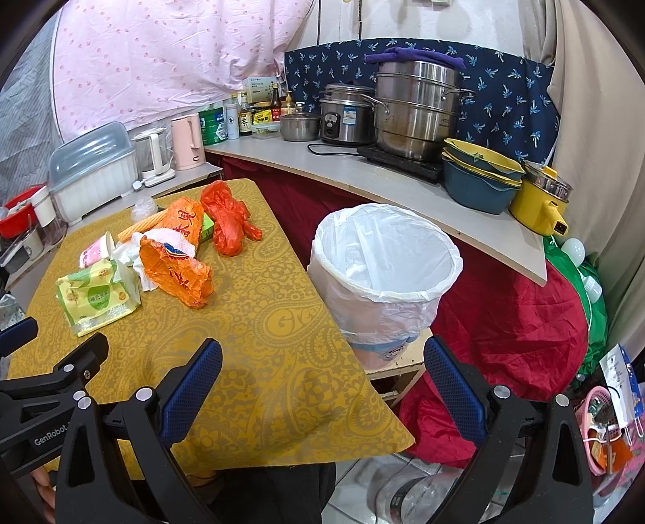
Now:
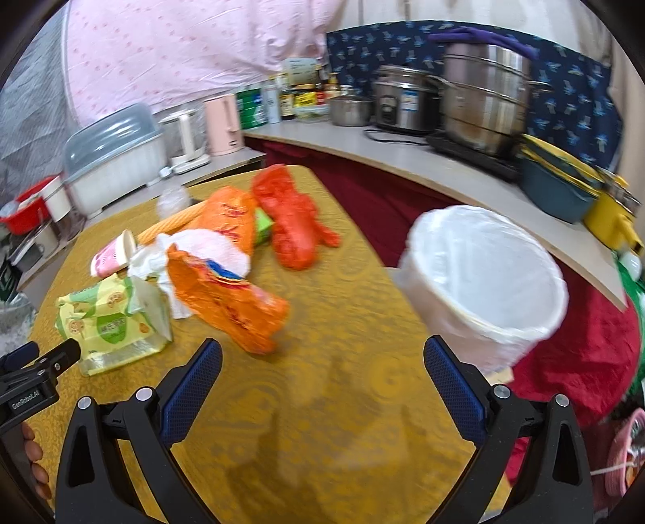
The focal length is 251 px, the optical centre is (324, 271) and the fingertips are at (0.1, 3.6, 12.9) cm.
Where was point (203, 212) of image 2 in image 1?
[165, 217]
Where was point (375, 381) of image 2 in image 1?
[270, 324]
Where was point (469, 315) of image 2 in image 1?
[351, 282]
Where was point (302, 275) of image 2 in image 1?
[232, 259]
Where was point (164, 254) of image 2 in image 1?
[138, 245]
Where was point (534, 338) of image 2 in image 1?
[413, 300]
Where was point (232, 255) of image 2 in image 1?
[184, 245]
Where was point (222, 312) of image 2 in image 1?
[174, 281]
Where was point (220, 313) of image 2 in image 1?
[173, 282]
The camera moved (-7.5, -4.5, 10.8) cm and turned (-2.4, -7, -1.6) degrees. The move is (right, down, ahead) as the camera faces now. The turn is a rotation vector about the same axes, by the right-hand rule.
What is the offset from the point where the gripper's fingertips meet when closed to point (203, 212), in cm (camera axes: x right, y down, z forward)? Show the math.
Match in image 1: (165, 217)
Lens distortion: too large to triangulate
Estimated depth ≈ 28.9 cm
Right of the camera ≈ -15.5 cm
Down from the camera ≈ -7.5 cm
Offset = (right, down, depth) - fingertips = (-15.5, -7.5, 28.9) - (0.1, 3.6, 12.9) = (-15.6, -11.1, 16.0) cm
If I closed now, would that point be between the fingertips? no
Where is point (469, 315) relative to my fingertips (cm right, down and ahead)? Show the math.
Match in image 1: (351, 282)
Lens distortion: too large to triangulate
Estimated depth ≈ 22.4 cm
Right of the camera ≈ 14.9 cm
Down from the camera ≈ 4.6 cm
Offset = (right, down, depth) - fingertips = (14.9, 4.6, 22.4) - (0.1, 3.6, 12.9) = (14.8, 1.0, 9.5) cm
If I closed now, would that point be between the fingertips? no
